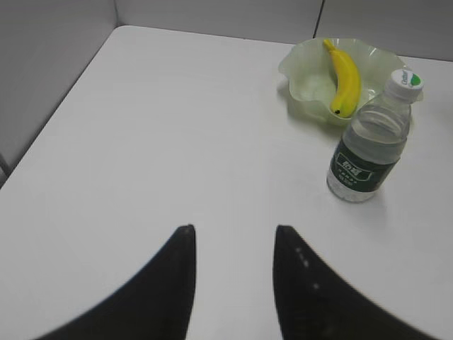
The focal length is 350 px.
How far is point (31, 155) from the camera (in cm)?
45.7
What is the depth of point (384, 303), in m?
0.355
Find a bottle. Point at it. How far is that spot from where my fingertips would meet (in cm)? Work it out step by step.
Where the fingertips would meet: pixel (234, 260), depth ≈ 12.0 cm
Bottle: pixel (371, 144), depth ≈ 36.9 cm
Ahead = object depth - fingertip depth = 36.9 - 12.0 = 24.9 cm
Right of the fingertips ≈ 15.0 cm
Down from the fingertips ≈ -4.9 cm
Total distance = √(ahead² + right² + down²) = √(24.9² + 15.0² + (-4.9)²) = 29.5 cm
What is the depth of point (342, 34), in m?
0.674
